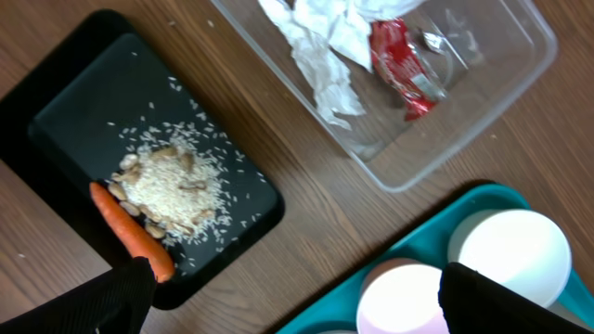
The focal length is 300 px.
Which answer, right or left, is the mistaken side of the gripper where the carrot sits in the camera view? Right.
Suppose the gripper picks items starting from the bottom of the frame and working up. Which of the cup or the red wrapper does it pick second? The red wrapper.
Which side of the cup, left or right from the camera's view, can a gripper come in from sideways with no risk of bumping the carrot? Right.
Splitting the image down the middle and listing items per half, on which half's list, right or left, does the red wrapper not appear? Left.
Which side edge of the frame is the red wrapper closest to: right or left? Right.
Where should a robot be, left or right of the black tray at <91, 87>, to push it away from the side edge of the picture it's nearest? Left.
